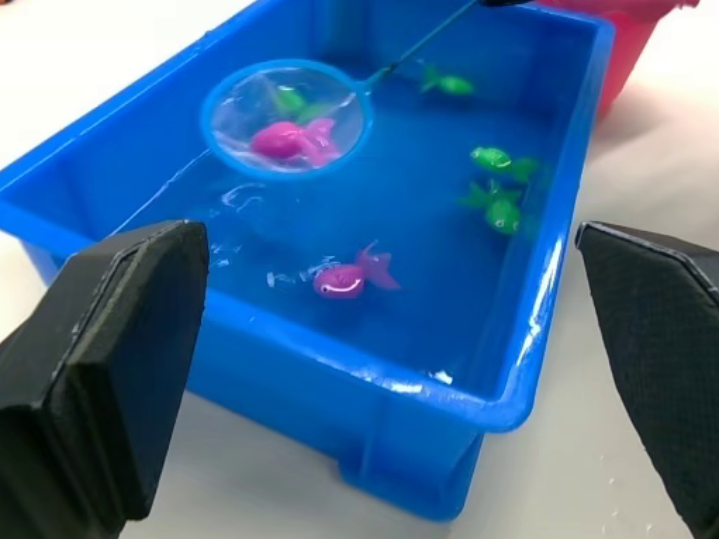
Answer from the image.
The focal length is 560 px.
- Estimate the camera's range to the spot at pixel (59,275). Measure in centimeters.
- Roughly 6.8 cm from the viewpoint.
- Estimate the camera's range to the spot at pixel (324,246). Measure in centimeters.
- Roughly 25.5 cm from the viewpoint.
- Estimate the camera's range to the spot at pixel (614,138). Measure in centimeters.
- Roughly 37.6 cm from the viewpoint.
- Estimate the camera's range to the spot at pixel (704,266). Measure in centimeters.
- Roughly 7.0 cm from the viewpoint.
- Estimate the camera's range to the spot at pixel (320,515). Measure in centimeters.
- Roughly 19.1 cm from the viewpoint.
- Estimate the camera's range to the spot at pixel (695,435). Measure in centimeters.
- Roughly 6.8 cm from the viewpoint.
